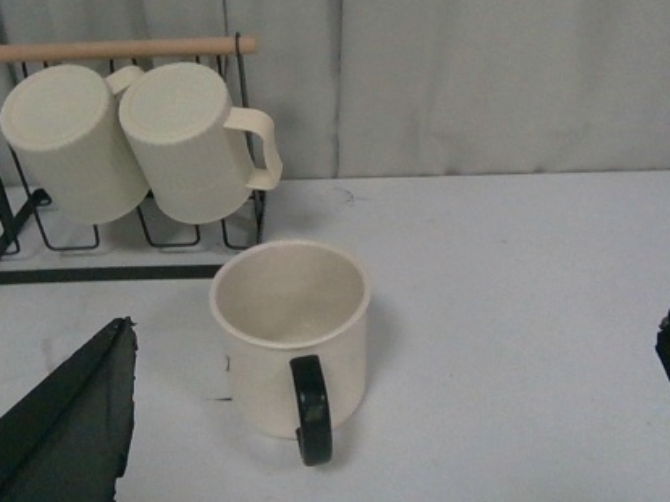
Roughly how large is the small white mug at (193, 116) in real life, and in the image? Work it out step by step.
Real span ≈ 11.7 cm
Opposite edges: (170, 65), (236, 209)
Span in the image = √((236 - 170)² + (209 - 65)²) = 158 px
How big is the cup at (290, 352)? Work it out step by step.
Real span ≈ 11.9 cm
Opposite edges: (290, 241), (290, 438)
Span in the image = 438 - 241 = 197 px
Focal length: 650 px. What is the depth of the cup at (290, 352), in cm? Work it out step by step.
Depth = focal length × real span / span in the image = 650 × 11.9 / 197 = 39.3 cm
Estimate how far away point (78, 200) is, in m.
0.467
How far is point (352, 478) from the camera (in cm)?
36.9
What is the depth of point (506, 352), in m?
0.449
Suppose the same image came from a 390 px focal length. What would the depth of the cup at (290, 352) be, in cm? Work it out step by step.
Depth = focal length × real span / span in the image = 390 × 11.9 / 197 = 23.6 cm
